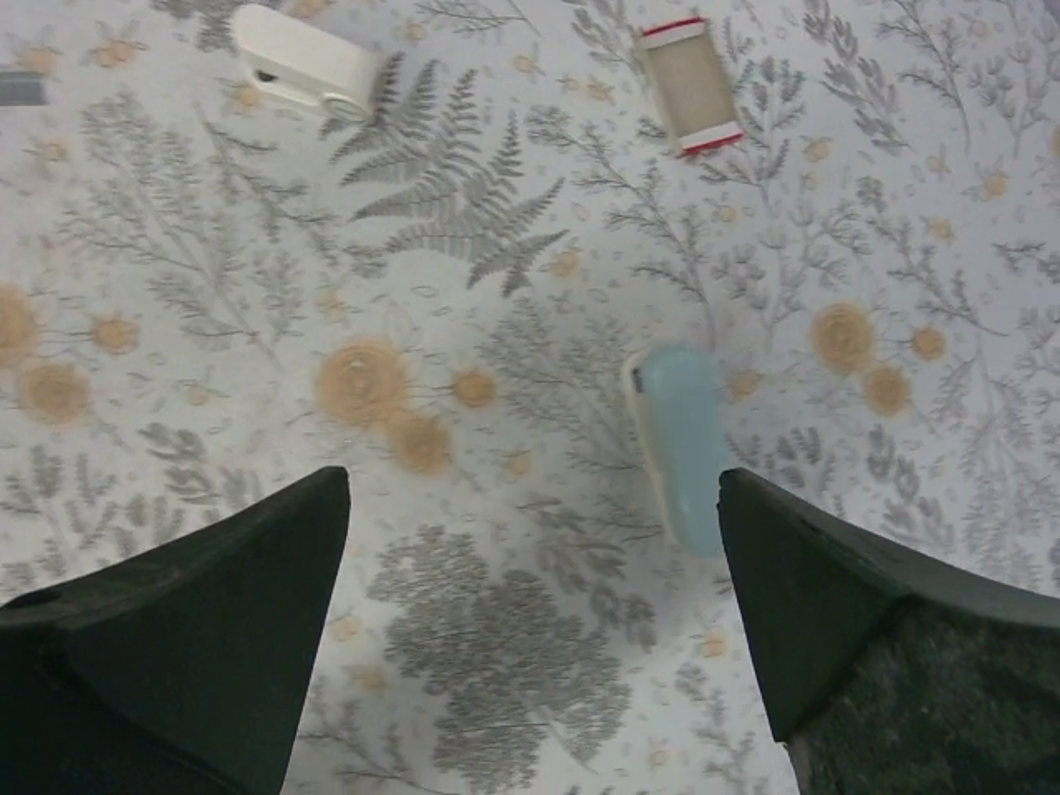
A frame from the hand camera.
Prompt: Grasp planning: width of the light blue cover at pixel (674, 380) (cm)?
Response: around 3.7 cm

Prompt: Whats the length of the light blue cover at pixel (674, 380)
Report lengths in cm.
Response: around 10.3 cm

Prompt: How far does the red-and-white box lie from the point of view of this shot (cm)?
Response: around 35.0 cm

